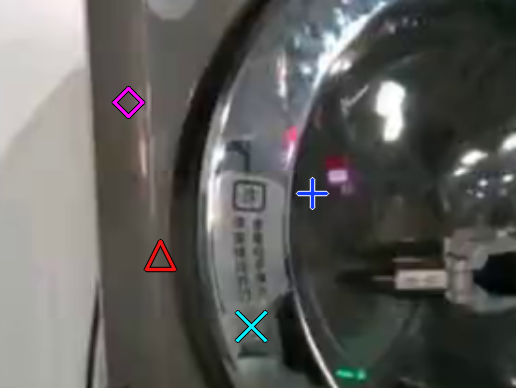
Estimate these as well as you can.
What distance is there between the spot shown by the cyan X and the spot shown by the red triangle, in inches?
About 3.6 inches
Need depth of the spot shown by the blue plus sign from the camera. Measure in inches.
About 20.1 inches
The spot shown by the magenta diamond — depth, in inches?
About 19.2 inches
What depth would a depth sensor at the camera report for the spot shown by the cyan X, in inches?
About 18.5 inches
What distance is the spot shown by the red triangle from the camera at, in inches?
About 19.0 inches
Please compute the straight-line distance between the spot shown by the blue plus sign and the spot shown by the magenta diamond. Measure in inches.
About 6.5 inches
